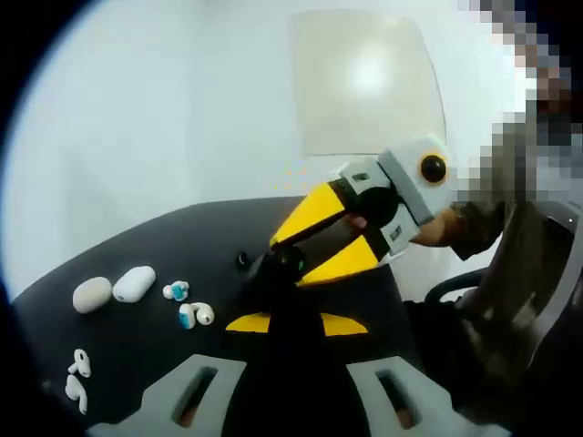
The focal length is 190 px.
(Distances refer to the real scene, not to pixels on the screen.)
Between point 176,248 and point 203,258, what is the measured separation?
8.4 cm

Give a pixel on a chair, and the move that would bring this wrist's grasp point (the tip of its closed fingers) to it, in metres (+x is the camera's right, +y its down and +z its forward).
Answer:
(455,286), offset (0.366, 0.091, 0.190)

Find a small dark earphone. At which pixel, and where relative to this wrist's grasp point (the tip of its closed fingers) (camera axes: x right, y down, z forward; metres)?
[290,260], offset (-0.001, -0.034, -0.036)

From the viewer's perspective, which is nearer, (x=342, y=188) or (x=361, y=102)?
(x=342, y=188)

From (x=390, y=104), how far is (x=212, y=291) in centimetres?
81.2

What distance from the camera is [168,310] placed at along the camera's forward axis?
128mm

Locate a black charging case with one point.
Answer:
(264, 272)

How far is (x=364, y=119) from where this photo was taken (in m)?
0.620

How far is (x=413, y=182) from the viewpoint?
0.451ft

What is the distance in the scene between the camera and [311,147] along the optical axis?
2.223 feet

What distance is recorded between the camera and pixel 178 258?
23.6cm

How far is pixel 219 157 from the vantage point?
72.7 centimetres

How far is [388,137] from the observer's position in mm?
631

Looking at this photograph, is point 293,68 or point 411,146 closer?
point 411,146

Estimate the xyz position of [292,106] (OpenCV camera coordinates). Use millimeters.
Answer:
(-18, -445, 634)

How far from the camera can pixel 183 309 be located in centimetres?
11.3

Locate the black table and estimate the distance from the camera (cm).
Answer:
[137,246], 28.9 cm

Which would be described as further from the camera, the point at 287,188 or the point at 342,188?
the point at 287,188

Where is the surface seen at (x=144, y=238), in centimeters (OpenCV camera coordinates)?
(-34.6, 3.2, 33.4)

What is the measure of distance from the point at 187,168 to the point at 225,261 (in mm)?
710

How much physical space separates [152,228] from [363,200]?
0.532 meters
